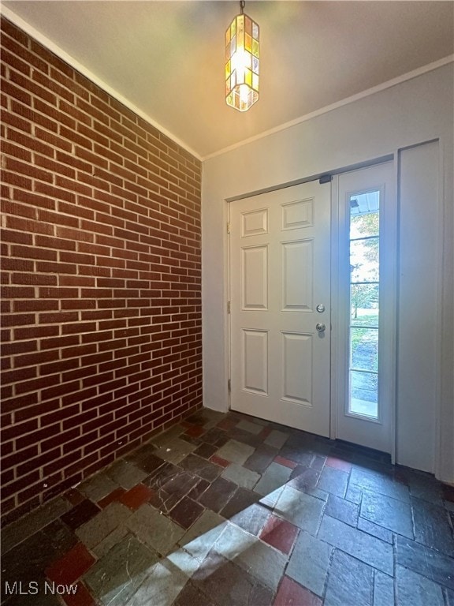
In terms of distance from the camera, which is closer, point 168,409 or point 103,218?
point 103,218

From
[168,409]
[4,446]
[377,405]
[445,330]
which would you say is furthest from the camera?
[168,409]

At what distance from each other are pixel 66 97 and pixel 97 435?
2067 millimetres

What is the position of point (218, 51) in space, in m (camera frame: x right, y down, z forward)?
(-0.05, -1.44, 1.33)

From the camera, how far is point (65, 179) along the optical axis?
135 centimetres

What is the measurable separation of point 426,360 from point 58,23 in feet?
9.23

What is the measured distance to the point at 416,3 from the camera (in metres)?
1.11

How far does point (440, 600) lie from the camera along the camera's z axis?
0.86 meters

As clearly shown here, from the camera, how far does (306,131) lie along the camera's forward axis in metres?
1.82

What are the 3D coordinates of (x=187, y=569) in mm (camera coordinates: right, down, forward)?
(-164, 1098, 956)

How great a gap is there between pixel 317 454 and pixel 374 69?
2.56 m

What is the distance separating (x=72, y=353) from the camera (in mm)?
1386

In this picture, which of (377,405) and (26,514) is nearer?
(26,514)

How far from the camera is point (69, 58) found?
1.35 metres

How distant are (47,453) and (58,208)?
53.8 inches

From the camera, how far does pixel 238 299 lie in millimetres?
2279

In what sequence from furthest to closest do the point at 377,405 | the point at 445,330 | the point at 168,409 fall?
the point at 168,409 → the point at 377,405 → the point at 445,330

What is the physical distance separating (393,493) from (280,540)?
0.75 meters

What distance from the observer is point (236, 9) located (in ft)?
3.71

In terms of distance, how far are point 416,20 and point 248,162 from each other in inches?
47.3

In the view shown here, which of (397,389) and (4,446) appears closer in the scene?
(4,446)

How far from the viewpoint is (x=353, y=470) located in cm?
150

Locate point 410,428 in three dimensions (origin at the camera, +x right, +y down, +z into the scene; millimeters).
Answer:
(1203, 820, 1520)
